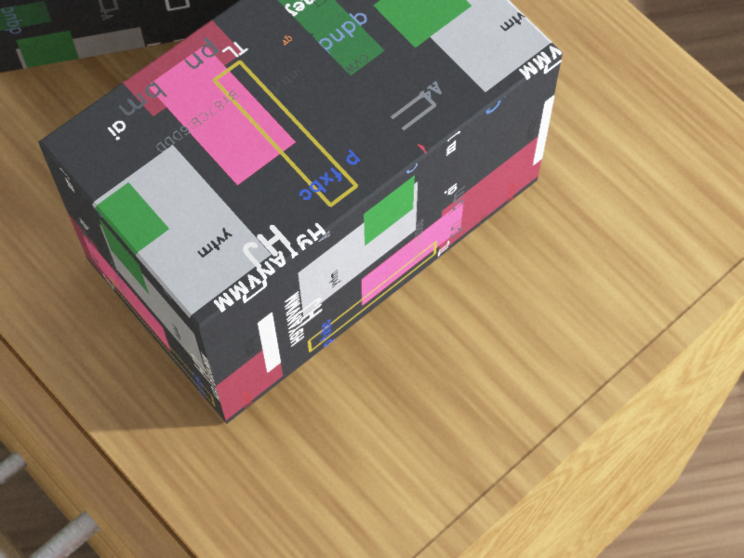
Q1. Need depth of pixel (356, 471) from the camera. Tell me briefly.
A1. Depth: 44.4cm.

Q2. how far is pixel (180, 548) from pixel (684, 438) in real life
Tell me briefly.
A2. That's roughly 26.1cm.

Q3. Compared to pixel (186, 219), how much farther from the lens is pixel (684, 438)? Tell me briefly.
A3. Around 24.4cm, I think.

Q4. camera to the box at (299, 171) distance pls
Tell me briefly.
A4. Looks like 39.7cm.

